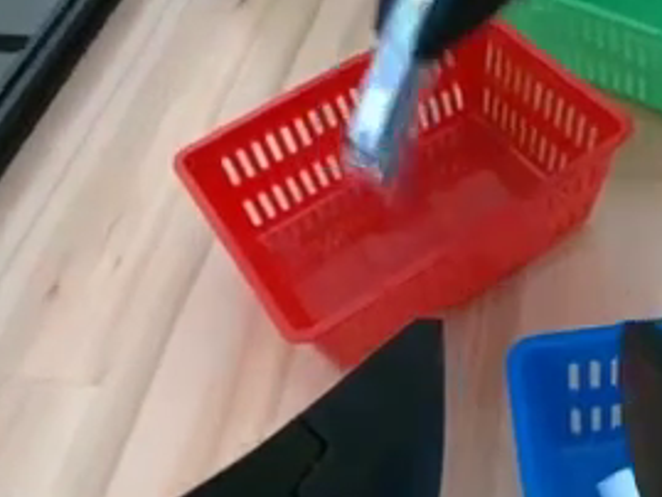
[request] Say the depth of the spot at (x=476, y=178). In cm, please.
[reply] 36.0 centimeters.
[request] What's the camera's distance to the spot at (x=92, y=434), in cm?
[reply] 33.0 centimeters.
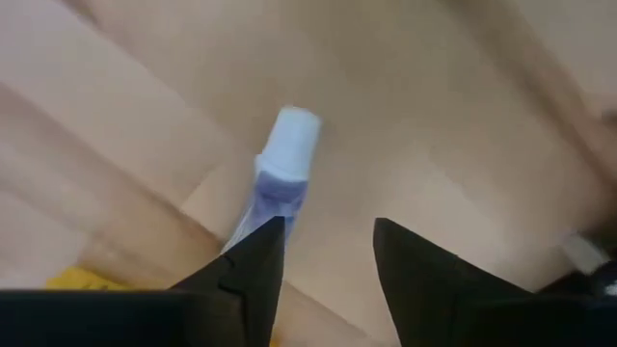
[request] Say the depth of the spot at (x=558, y=206). In cm, please.
[reply] 13.2 centimeters.
[request] What's the camera's distance to the spot at (x=269, y=177), in cm?
[reply] 11.8 centimeters.
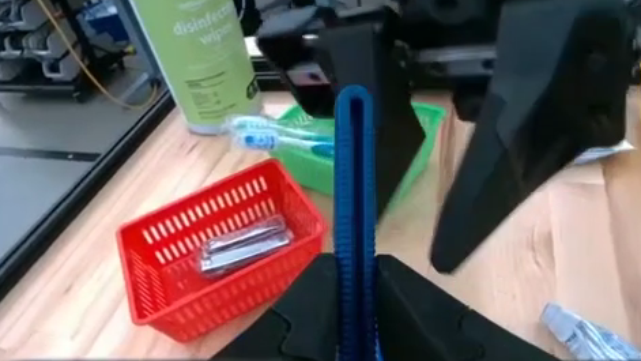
[request] Say the depth of the spot at (x=149, y=51). In cm, please.
[reply] 273.9 centimeters.
[request] What's the camera's distance to the spot at (x=596, y=324), in cm?
[reply] 29.1 centimeters.
